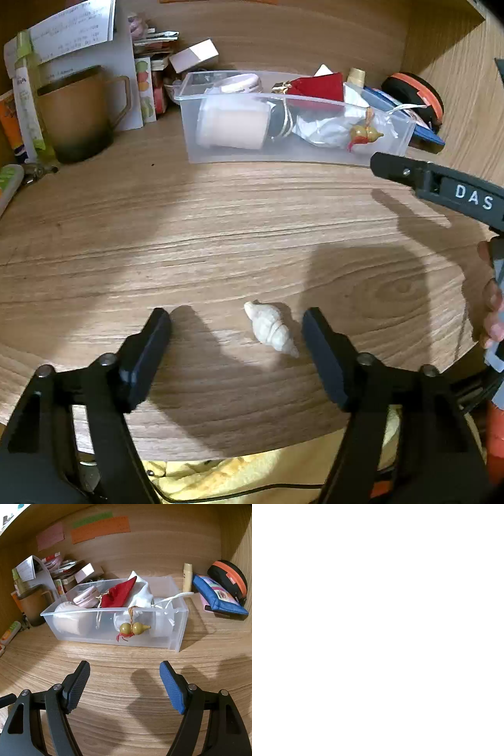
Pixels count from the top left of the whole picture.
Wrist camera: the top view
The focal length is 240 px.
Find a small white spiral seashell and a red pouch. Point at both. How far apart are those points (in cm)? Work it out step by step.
Small white spiral seashell: at (271, 327), depth ≈ 11.7 cm
Red pouch: at (319, 86), depth ≈ 21.1 cm
Offset across the image ≈ 23.9 cm
Depth offset = 21.1 - 11.7 = 9.4 cm
Straight-line distance = √(offset across the image² + depth offset²) = √(23.9² + 9.4²) = 25.7 cm
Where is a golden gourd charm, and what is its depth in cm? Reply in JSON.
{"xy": [363, 133], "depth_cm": 19.2}
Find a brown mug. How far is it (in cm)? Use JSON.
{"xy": [82, 112], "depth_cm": 19.4}
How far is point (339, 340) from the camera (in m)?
0.085
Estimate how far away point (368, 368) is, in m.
0.067
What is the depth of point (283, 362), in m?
0.112
